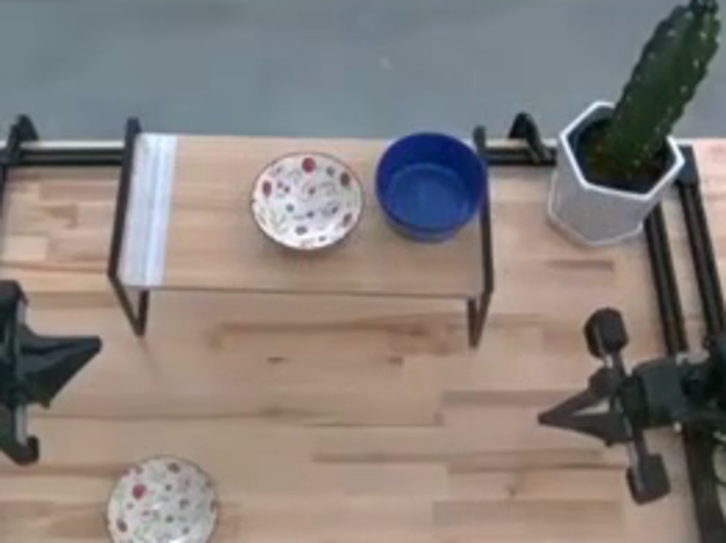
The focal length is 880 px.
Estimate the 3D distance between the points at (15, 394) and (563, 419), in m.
0.524
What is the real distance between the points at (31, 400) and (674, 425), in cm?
58.9
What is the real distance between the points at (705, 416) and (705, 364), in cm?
5.1
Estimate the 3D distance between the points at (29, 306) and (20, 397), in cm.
12.7
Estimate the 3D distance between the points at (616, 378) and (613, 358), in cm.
2.9
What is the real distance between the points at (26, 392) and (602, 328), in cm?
55.6
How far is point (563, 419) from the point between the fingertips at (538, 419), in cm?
2.4
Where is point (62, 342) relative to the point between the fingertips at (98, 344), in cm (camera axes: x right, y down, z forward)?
-3.4, -0.3, -0.2
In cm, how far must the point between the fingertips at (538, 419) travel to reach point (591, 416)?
5.0
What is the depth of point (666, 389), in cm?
79.2
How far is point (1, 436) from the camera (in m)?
0.771
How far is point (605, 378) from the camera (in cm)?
85.3
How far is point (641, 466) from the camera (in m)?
0.819
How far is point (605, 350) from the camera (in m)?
0.887
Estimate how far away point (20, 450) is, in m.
0.783
